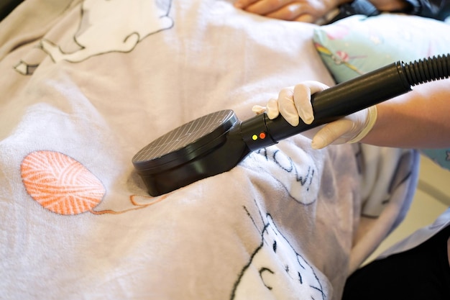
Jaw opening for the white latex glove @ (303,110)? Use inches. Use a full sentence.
From the image, the width of the white latex glove @ (303,110) is estimated at 3.5 in.
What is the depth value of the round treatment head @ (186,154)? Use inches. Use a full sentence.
The round treatment head @ (186,154) is at a depth of 37.2 in.
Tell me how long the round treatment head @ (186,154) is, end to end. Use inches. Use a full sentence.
The longest measurement of the round treatment head @ (186,154) is around 6.3 in.
